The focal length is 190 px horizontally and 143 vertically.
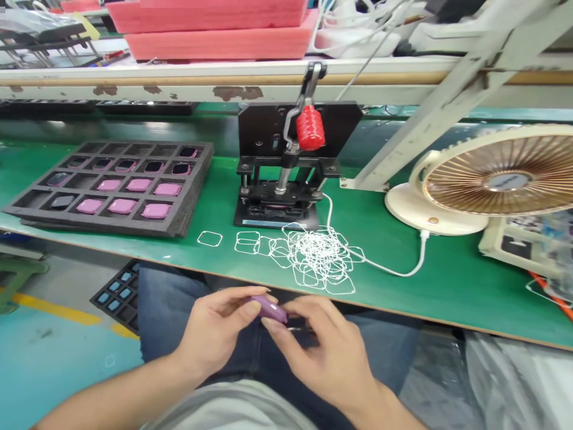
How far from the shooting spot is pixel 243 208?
0.381 metres

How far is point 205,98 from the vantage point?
292mm

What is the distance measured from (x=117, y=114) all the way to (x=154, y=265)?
88.8cm

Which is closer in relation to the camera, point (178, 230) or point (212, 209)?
point (178, 230)

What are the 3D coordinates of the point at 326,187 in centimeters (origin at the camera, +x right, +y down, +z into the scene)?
(8.6, -8.4, 48.5)

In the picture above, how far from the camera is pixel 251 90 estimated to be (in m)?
0.289

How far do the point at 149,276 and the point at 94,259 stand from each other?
0.969 m

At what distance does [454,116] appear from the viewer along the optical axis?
314 millimetres

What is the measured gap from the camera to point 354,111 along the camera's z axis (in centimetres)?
25.2

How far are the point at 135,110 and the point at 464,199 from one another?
104.5 cm

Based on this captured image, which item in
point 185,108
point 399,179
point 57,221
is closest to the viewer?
point 57,221

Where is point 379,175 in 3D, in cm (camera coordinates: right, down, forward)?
(17.1, -10.3, 43.6)

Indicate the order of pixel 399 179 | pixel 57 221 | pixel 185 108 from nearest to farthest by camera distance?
pixel 57 221
pixel 399 179
pixel 185 108

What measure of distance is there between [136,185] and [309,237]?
14.63 inches

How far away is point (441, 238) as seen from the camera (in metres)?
0.425

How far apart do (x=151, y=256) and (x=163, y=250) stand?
0.086 feet

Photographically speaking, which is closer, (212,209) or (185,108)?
(212,209)

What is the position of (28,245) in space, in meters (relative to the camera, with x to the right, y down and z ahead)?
(-1.589, 0.269, 0.779)

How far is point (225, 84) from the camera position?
27.7 cm

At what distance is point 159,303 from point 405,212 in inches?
22.64

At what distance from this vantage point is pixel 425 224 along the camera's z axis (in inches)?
16.87

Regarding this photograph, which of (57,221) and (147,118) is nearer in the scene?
(57,221)

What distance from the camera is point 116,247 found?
298 mm
